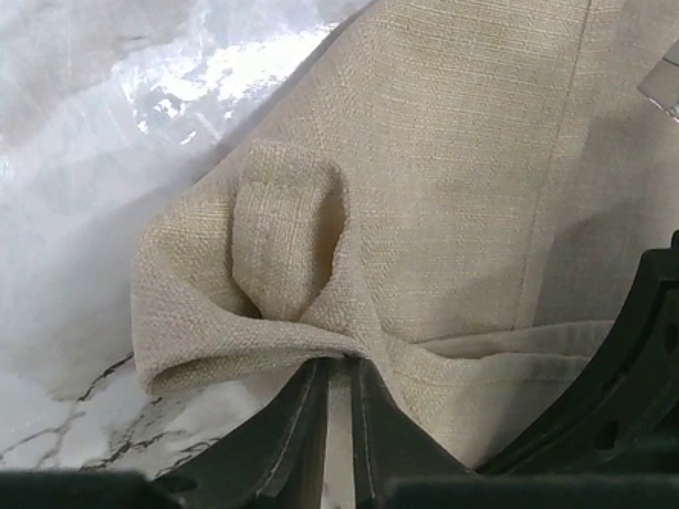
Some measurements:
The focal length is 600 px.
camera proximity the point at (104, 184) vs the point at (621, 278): the point at (104, 184)
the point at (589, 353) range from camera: 0.218 m
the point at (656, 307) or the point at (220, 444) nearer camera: the point at (220, 444)
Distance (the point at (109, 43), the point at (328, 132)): 0.057 m
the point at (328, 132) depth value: 0.166 m
